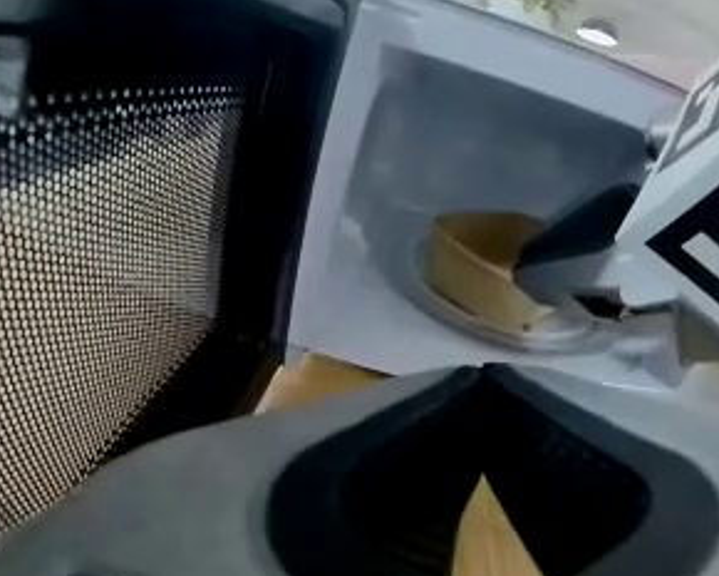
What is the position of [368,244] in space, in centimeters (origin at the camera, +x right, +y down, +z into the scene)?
(0.7, -3.9, 35.0)

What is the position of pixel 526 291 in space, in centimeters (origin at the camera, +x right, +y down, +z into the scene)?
(9.6, 0.5, 20.7)

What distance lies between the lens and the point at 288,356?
27.1cm

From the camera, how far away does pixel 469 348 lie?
257mm

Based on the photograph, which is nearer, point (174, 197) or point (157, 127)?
point (157, 127)

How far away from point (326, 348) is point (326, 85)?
0.176 m

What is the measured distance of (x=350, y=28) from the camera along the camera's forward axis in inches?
6.06

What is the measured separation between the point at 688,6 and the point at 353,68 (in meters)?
5.653

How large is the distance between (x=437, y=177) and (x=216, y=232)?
12.58 inches

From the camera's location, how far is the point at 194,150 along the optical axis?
121 mm

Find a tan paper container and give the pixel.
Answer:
[479,264]

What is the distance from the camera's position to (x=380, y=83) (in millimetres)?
188

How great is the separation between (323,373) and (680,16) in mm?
5947

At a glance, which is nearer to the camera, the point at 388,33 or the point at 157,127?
the point at 157,127

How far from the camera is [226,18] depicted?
8.7cm

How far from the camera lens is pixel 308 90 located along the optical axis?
0.509 feet

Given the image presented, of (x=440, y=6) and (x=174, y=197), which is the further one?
(x=440, y=6)

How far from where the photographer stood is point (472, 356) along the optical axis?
0.840 ft
